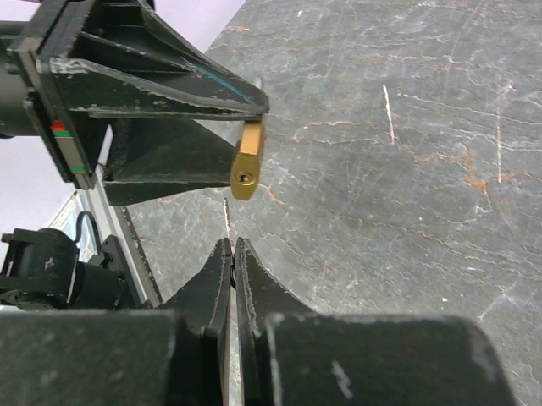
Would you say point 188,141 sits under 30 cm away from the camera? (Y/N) Y
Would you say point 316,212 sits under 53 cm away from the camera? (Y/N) Y
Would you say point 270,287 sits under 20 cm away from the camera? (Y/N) Y
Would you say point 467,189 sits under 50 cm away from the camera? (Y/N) Y
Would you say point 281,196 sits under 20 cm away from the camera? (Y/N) N
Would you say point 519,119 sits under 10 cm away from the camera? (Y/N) N
